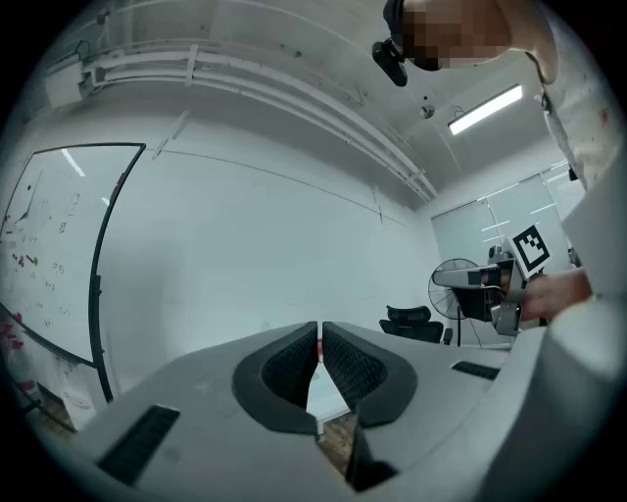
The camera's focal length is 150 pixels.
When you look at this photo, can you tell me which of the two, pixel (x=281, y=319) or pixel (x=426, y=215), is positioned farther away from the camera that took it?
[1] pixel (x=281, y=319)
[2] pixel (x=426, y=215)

[2]

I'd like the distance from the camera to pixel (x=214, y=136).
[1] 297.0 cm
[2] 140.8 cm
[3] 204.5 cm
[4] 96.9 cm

[4]

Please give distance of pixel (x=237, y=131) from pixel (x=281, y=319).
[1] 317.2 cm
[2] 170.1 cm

[2]

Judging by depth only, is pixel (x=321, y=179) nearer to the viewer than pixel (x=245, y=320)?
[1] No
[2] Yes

[1]

